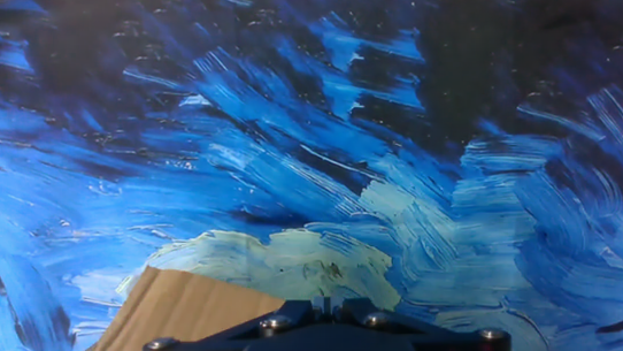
Depth reading at the spot at (335,73)?

That's 0.362 metres.

Find the distance between the spot at (40,20) and the camera.

The depth is 0.370 metres.

Estimate, in the real 3D scene, the distance from the spot at (379,236) to the spot at (279,193).

About 0.077 metres apart.

Camera-to-spot at (279,193) range?

About 0.369 metres from the camera.

Let me know the depth of the spot at (256,91).

About 0.366 metres from the camera.

